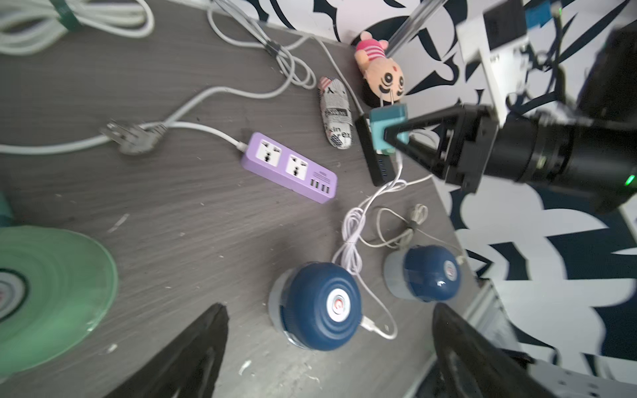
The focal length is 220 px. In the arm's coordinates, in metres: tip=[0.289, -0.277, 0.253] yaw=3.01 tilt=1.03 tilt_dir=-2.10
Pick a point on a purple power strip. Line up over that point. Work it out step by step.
Purple power strip: pixel (268, 159)
Going straight down, the gripper lands at: (220, 309)
Gap right in the picture: about 0.027 m
Gap up in the picture: about 0.192 m
Picture right, in the arm's axes = (cos(yaw), sin(yaw)) = (cos(3.01), sin(3.01)) = (-0.991, 0.131)
Picture up, in the arm's axes = (-sin(yaw), cos(yaw)) = (-0.131, -0.991)
Move = gap right * picture right + gap up * picture up = 0.027 * (-0.991, 0.131) + 0.192 * (-0.131, -0.991) = (-0.052, -0.187) m
Target = tip + move = (0.289, -0.277) + (-0.052, -0.187) = (0.237, -0.464) m
Distance to move = sqrt((-0.052)^2 + (-0.187)^2) = 0.194 m
Lined up to begin with (within 0.02 m)? 0.194 >= 0.02, so no
